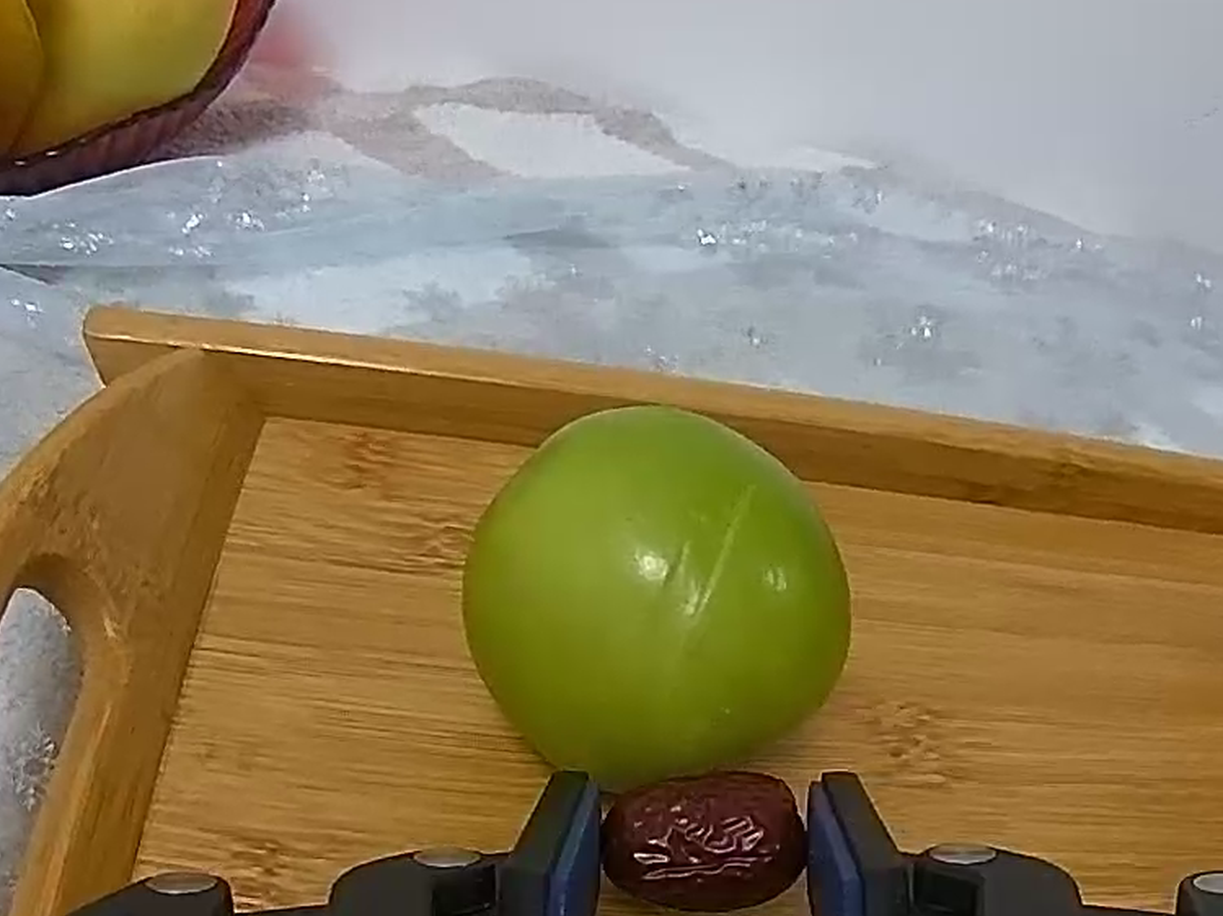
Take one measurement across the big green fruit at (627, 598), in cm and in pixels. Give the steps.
Actual span ≈ 5.9 cm
Edges: (465, 639), (838, 545)
Apparent span = √((838 - 465)² + (639 - 545)²) = 385 px
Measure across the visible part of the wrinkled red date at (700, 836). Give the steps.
Actual span ≈ 1.7 cm
Edges: (691, 778), (712, 913)
Apparent span = √((712 - 691)² + (913 - 778)²) = 137 px
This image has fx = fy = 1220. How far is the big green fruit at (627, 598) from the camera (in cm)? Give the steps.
Depth = focal length · actual span / apparent span = 1220 · 5.9 / 385 = 18.7 cm
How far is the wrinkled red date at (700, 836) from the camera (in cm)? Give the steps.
Depth = focal length · actual span / apparent span = 1220 · 1.7 / 137 = 15.1 cm
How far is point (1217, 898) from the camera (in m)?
0.093
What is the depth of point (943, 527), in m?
0.280
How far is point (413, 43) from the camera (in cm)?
54.4
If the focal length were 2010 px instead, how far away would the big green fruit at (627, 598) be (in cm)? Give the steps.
Depth = focal length · actual span / apparent span = 2010 · 5.9 / 385 = 30.8 cm
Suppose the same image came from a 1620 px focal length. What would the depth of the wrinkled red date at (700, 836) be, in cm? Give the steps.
Depth = focal length · actual span / apparent span = 1620 · 1.7 / 137 = 20.1 cm
